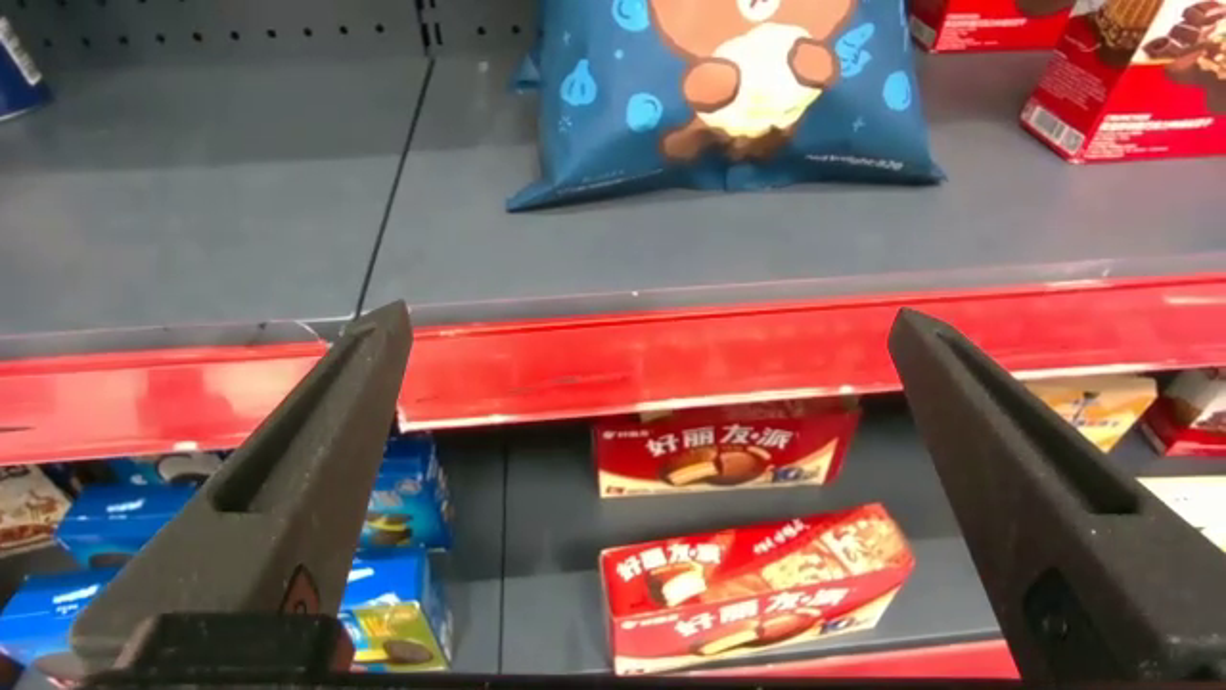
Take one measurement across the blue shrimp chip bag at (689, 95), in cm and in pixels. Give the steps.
Real span ≈ 17.0 cm
Edges: (540, 105), (915, 81)
Span in the image = sqrt((915 - 540)^2 + (105 - 81)^2) = 376 px
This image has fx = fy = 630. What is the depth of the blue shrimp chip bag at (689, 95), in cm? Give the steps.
Depth = focal length * real span / span in the image = 630 * 17.0 / 376 = 28.5 cm
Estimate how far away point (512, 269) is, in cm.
26.9
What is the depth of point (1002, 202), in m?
0.305
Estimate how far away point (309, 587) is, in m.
0.079
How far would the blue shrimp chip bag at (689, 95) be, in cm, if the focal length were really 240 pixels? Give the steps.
Depth = focal length * real span / span in the image = 240 * 17.0 / 376 = 10.9 cm
